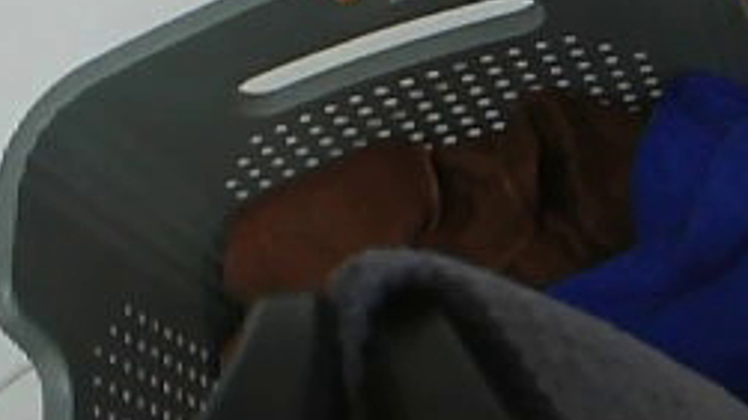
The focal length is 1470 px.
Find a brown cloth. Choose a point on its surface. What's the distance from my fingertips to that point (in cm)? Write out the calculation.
Where the fingertips would meet: pixel (335, 398), depth ≈ 12.1 cm
Brown cloth: pixel (525, 198), depth ≈ 55.8 cm
Forward = object depth - fingertip depth = 55.8 - 12.1 = 43.7 cm
Right of the fingertips ≈ 7.2 cm
Down from the fingertips ≈ 3.9 cm
Distance = √(forward² + right² + down²) = √(43.7² + 7.2² + 3.9²) = 44.5 cm
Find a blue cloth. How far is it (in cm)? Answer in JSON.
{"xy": [722, 284], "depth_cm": 50.7}
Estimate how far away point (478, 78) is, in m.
0.542
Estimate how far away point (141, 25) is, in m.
0.747
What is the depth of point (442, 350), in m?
0.104
